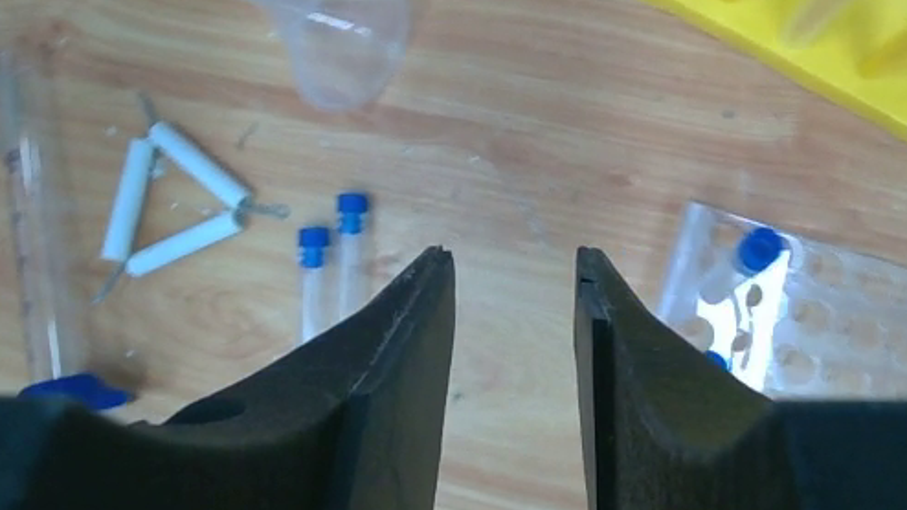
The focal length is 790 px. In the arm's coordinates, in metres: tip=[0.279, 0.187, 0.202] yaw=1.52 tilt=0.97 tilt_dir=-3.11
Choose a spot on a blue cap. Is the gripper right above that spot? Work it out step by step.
Blue cap: pixel (761, 248)
Where the gripper would land: (588, 253)
Gap right in the picture: about 0.071 m
Gap up in the picture: about 0.002 m
Picture right, in the arm's axes = (cos(yaw), sin(yaw)) = (cos(1.52), sin(1.52)) = (0.051, 0.999)
Picture up, in the arm's axes = (-sin(yaw), cos(yaw)) = (-0.999, 0.051)
Move = gap right * picture right + gap up * picture up = 0.071 * (0.051, 0.999) + 0.002 * (-0.999, 0.051) = (0.002, 0.071) m
New position = tip + move = (0.279, 0.187) + (0.002, 0.071) = (0.281, 0.258) m
Distance to move = sqrt(0.002^2 + 0.071^2) = 0.071 m
Lined up (within 0.02 m)? 0.071 >= 0.02, so no
